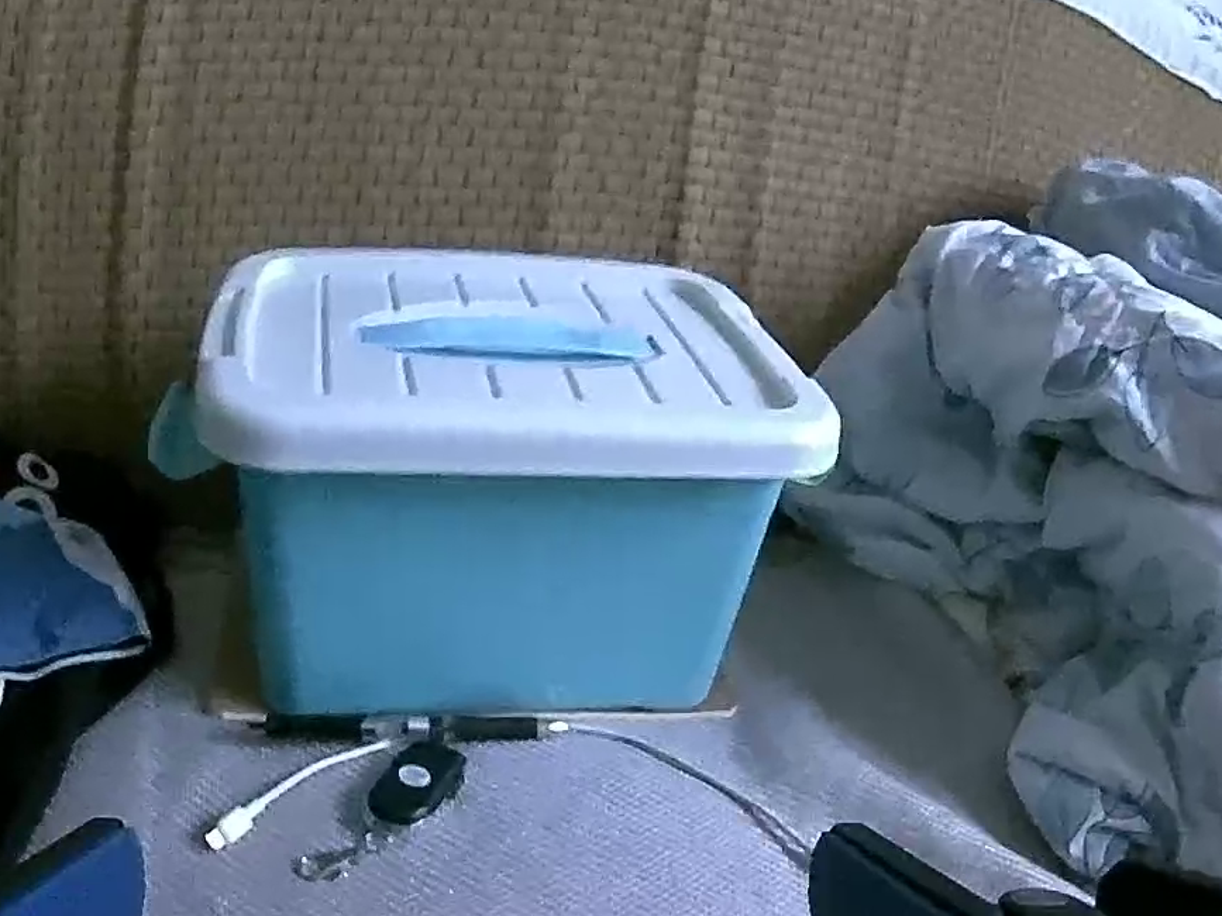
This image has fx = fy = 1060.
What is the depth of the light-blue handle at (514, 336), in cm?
47.7
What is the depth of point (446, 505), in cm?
40.6
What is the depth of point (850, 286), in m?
0.659
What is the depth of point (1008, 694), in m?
0.494
